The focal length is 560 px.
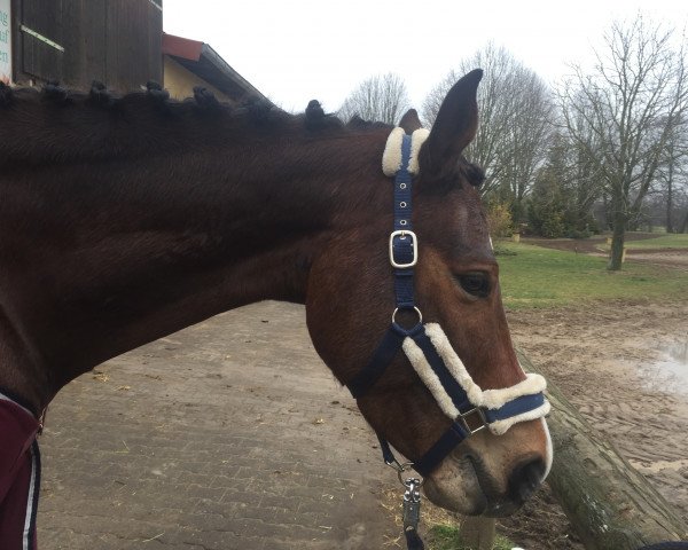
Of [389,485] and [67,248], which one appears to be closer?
[67,248]

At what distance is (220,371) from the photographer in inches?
281

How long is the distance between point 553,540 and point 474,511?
104 inches

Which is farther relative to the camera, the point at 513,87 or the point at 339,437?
the point at 513,87

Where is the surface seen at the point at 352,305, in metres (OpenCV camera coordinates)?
(0.03, 0.09, 1.63)

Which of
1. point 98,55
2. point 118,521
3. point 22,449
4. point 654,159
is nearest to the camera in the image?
point 22,449

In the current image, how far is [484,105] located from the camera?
3606 cm

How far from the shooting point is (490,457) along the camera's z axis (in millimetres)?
1647

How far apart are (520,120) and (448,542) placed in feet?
123

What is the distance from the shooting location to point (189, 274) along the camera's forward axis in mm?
1715

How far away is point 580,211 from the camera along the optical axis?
132 ft

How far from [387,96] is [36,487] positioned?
51778 mm

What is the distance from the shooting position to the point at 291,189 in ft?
5.65

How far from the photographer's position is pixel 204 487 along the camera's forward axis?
13.8 ft

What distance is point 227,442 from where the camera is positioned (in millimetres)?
5004

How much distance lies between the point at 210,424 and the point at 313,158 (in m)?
4.26

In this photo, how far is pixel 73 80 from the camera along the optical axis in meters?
7.14

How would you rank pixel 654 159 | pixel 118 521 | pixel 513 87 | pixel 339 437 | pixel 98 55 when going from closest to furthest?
pixel 118 521, pixel 339 437, pixel 98 55, pixel 654 159, pixel 513 87

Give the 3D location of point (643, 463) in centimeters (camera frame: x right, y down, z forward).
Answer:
(282, 178, 527)

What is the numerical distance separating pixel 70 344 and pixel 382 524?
289 cm

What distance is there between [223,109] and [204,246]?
436 millimetres

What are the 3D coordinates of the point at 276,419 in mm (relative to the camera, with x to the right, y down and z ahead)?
(-680, 1472, 5672)

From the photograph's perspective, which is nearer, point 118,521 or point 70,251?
point 70,251
